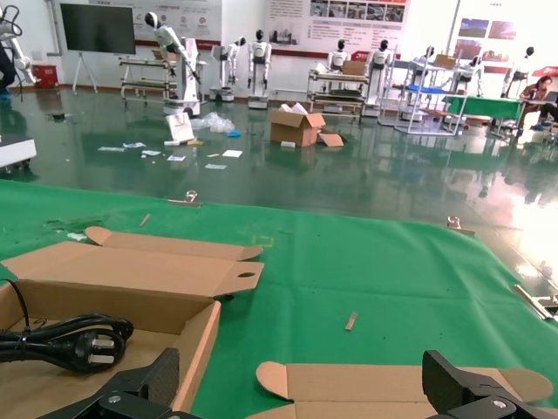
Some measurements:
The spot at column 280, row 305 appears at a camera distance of 0.48 metres.
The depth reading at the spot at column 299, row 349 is 0.41 metres.
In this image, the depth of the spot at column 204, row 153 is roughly 3.43 metres.
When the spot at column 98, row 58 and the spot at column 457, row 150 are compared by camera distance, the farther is the spot at column 98, row 58.
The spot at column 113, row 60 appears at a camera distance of 5.29 metres.
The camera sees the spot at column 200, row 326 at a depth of 0.37 metres.
